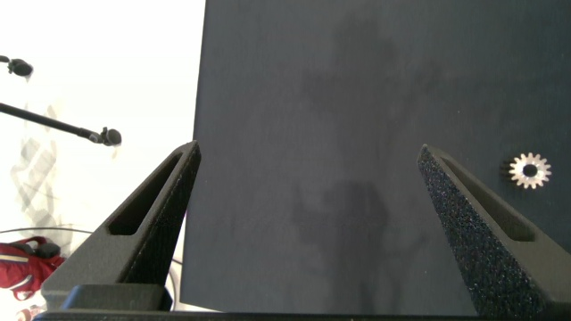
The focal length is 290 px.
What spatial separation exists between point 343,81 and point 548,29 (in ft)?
0.840

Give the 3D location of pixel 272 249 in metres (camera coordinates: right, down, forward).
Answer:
(-0.019, 0.131, 0.426)

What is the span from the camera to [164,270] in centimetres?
8.6

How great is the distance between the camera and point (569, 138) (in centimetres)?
34.9

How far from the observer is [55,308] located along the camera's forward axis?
0.214 ft

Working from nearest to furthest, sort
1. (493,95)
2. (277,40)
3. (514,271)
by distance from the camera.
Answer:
(514,271)
(493,95)
(277,40)

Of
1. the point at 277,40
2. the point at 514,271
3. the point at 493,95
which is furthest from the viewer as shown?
the point at 277,40

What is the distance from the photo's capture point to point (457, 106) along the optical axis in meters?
0.378

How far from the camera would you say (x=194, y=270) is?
17.74 inches

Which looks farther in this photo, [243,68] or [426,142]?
[243,68]

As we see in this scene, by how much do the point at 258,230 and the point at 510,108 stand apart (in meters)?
0.375

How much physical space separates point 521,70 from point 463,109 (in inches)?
3.23

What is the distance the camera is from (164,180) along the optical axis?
10.0 cm

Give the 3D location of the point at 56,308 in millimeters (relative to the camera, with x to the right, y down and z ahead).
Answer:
(-52, 34, 65)

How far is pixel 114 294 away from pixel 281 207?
1.206 feet

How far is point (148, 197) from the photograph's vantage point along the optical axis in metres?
0.092

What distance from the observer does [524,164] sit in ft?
1.108

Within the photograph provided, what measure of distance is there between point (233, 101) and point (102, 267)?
15.76 inches

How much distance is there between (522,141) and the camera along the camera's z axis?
14.17 inches

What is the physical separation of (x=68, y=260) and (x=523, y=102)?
468mm

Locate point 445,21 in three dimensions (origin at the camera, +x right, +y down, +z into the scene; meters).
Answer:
(0.216, -0.186, 0.386)

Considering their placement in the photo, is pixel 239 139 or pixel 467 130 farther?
pixel 239 139

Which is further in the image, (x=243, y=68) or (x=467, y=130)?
(x=243, y=68)
